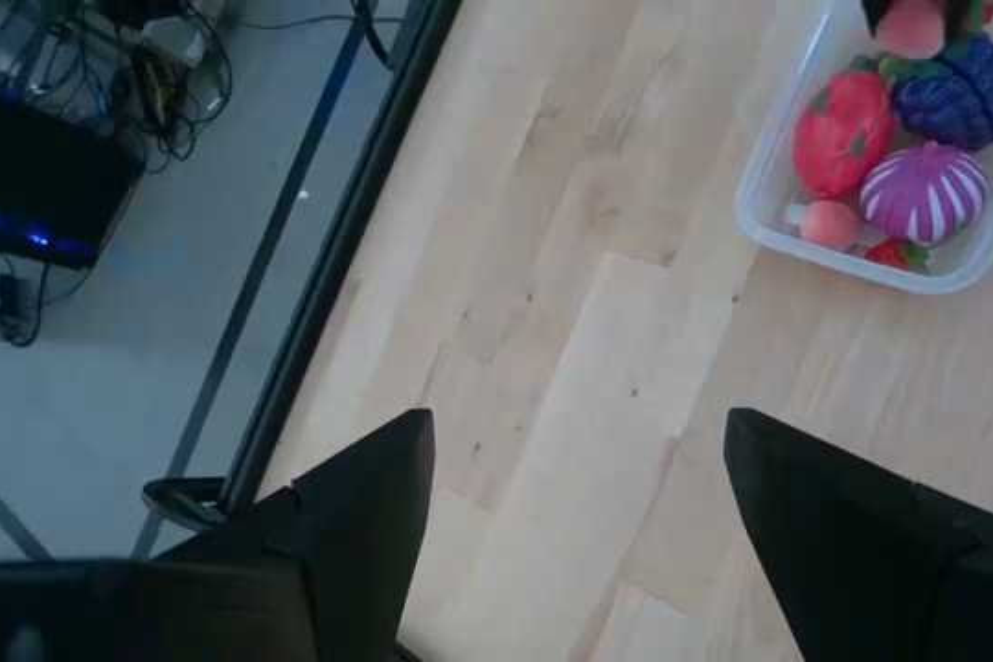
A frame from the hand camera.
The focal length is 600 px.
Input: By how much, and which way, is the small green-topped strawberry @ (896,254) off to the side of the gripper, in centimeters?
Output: 17.9 centimeters to the right.
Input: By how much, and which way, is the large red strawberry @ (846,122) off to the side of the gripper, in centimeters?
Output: 15.4 centimeters to the right.
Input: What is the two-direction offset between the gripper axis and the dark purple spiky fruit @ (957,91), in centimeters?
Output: 19.4 centimeters to the right and 7.0 centimeters up.
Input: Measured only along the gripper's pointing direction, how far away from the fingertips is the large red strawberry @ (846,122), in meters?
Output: 0.232 meters.
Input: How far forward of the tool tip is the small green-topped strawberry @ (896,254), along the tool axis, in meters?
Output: 0.208 meters.
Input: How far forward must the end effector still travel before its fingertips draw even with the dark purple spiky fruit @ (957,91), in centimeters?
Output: 21.1 centimeters.
